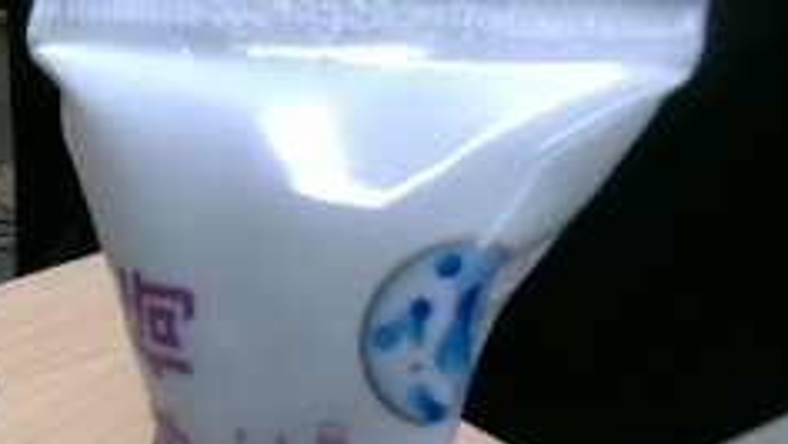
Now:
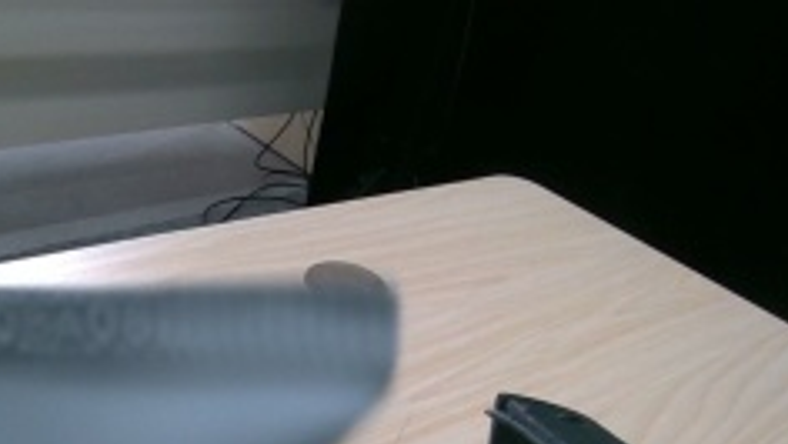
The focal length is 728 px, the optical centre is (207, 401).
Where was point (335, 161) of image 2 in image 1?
[36, 215]
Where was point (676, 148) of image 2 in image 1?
hidden
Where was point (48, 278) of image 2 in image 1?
out of view
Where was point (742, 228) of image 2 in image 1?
hidden
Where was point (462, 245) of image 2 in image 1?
[72, 323]
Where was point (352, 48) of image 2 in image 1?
[29, 109]
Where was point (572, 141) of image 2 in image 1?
hidden
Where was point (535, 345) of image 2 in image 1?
[122, 411]
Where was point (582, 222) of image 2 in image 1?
hidden
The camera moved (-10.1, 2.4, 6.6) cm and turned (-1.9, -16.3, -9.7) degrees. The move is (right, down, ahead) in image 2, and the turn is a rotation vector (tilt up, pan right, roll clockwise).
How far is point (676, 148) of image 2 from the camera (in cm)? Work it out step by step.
In image 1: hidden, so can't triangulate
Estimated depth ≈ 93.5 cm
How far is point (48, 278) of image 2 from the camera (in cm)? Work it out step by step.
In image 1: out of view, so can't triangulate
Estimated depth ≈ 38.0 cm
